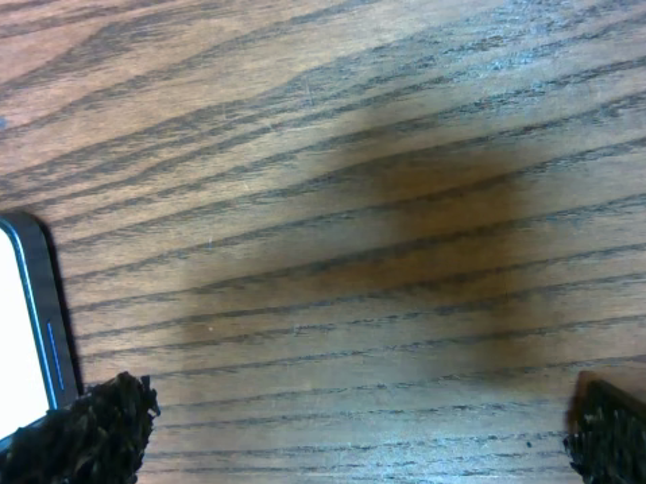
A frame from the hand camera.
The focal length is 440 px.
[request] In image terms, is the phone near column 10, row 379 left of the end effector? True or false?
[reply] true
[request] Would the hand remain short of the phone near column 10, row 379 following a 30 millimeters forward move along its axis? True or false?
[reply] false
